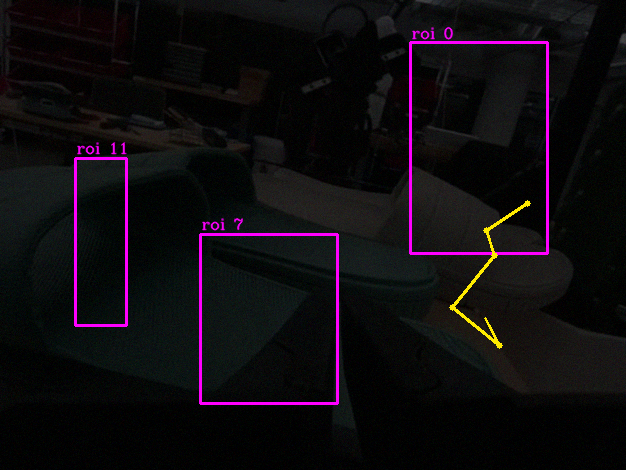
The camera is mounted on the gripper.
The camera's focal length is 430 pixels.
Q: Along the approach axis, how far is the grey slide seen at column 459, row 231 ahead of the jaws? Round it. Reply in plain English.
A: 17 cm or so.
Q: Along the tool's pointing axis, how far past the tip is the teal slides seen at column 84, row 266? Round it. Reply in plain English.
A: Estimated 5 cm.
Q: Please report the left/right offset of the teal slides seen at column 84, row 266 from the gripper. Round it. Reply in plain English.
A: Close to 9 cm to the left.
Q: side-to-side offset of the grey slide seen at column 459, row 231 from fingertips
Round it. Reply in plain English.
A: Close to 10 cm to the right.
